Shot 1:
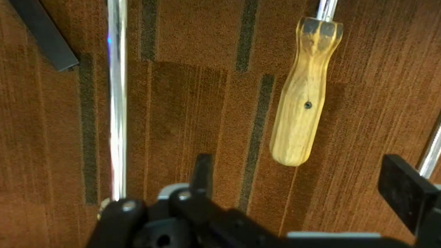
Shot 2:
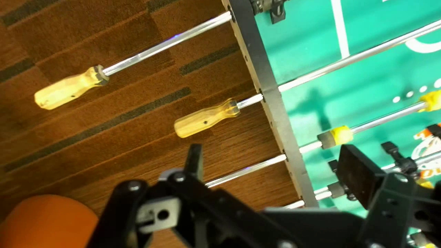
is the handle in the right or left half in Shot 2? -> left
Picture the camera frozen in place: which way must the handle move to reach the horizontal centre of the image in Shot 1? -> left
